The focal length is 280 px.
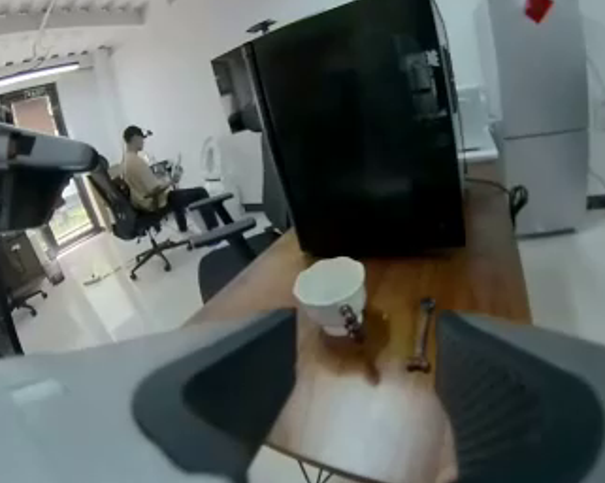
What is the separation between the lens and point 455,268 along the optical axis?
0.468 meters

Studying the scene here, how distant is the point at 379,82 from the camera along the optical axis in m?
0.389

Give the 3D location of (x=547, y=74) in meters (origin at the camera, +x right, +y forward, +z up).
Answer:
(1.230, 0.927, 0.804)

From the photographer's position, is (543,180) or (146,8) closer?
(543,180)

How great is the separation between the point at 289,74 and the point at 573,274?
160.4cm

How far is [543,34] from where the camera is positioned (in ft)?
2.722

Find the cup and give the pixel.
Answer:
(330,293)

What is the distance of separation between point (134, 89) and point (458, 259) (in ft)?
15.258

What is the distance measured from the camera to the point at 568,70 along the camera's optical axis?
865 millimetres

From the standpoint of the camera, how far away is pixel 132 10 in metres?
2.730

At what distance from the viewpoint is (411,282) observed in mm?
483

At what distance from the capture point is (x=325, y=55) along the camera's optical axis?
409 millimetres

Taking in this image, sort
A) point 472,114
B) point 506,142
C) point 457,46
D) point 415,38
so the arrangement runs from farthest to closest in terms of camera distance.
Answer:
point 457,46 → point 506,142 → point 472,114 → point 415,38

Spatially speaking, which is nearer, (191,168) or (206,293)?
(206,293)

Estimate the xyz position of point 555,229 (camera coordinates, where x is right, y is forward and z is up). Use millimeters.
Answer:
(1537, 1336, -1)

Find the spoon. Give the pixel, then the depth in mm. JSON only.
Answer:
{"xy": [421, 336], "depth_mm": 370}

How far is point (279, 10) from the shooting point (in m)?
1.976

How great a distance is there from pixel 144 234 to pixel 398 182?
104.23 inches

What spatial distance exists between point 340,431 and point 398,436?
6.5 centimetres
